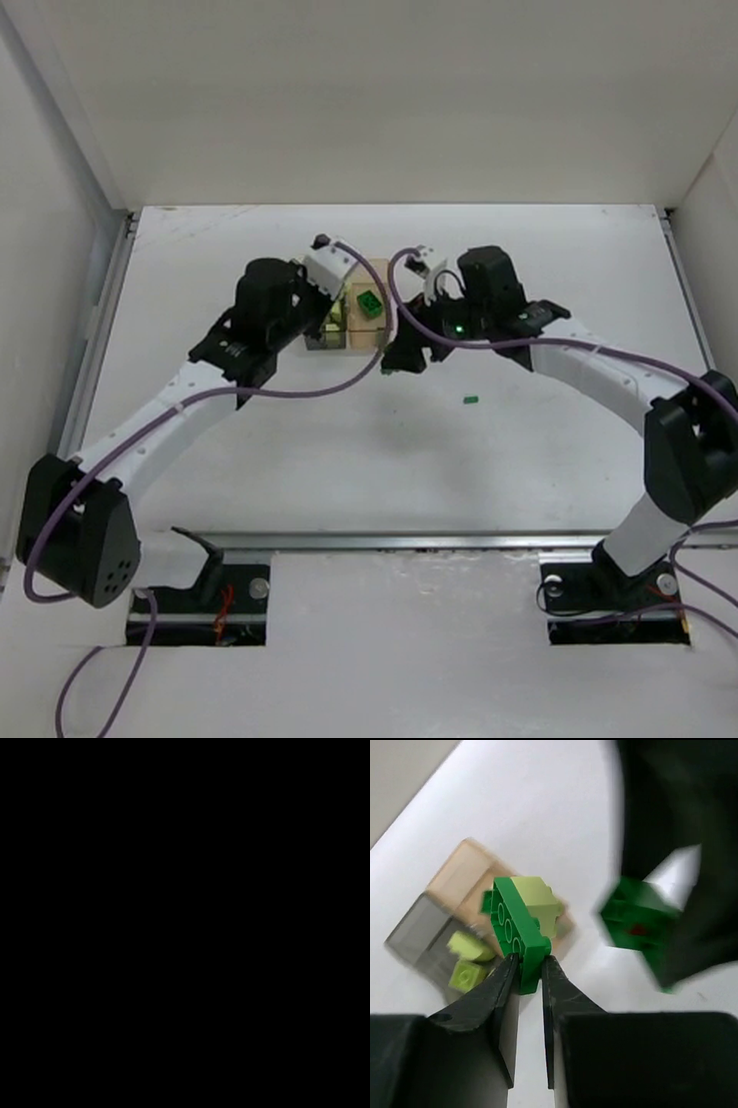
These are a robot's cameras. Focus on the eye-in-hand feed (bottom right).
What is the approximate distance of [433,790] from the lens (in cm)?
48.2

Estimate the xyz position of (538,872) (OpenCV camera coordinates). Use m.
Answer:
(-0.020, -0.066, 0.390)

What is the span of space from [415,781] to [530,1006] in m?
0.406

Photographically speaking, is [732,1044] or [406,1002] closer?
[732,1044]

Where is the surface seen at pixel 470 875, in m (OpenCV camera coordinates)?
(-0.110, -0.064, 0.393)

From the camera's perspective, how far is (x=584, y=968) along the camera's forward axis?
1.122 ft

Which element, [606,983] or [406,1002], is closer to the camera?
[606,983]

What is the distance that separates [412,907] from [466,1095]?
0.331 metres

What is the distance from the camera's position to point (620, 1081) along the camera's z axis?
3.0cm

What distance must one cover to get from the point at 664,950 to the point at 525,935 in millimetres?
65

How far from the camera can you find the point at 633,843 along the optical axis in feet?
0.549

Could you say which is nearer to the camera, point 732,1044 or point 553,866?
point 732,1044

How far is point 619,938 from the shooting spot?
179 mm

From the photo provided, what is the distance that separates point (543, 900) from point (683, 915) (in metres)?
0.072

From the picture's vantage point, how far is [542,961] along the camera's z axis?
13.4 cm

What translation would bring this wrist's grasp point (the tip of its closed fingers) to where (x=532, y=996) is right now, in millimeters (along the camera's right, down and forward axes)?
(-13, 66, 199)

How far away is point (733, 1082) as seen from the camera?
0.030 metres

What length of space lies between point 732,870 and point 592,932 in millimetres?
266

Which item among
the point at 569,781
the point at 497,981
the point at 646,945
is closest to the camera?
the point at 497,981

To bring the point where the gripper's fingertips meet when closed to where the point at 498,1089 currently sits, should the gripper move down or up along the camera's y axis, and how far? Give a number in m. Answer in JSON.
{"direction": "down", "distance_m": 0.027}

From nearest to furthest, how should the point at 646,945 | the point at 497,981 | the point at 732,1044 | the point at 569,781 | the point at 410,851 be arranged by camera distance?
the point at 732,1044
the point at 497,981
the point at 646,945
the point at 569,781
the point at 410,851

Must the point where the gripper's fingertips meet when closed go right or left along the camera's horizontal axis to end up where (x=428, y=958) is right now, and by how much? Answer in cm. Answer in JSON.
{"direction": "left", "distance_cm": 15.7}

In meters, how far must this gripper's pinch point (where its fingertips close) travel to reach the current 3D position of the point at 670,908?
0.082

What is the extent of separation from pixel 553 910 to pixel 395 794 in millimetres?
441

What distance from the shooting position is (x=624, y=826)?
0.161m

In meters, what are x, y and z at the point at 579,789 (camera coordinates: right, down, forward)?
(0.035, -0.183, 0.410)

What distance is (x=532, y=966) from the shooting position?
135 millimetres
